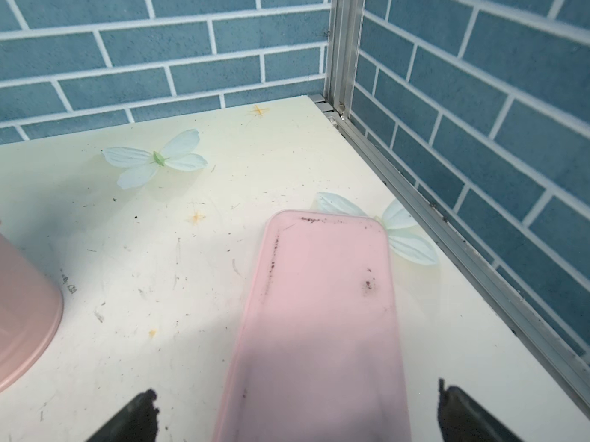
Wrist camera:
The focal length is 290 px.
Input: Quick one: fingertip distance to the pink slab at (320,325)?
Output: 7.1 cm.
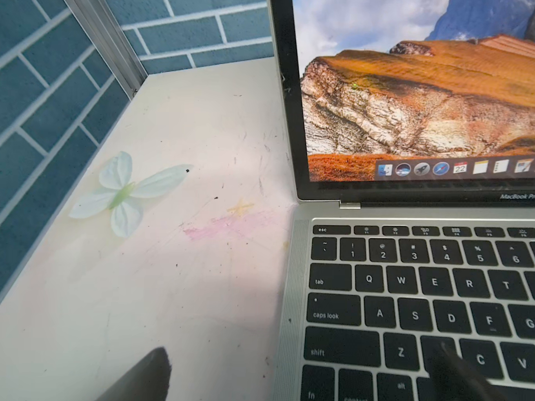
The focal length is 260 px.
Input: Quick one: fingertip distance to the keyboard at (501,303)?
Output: 12.0 cm.
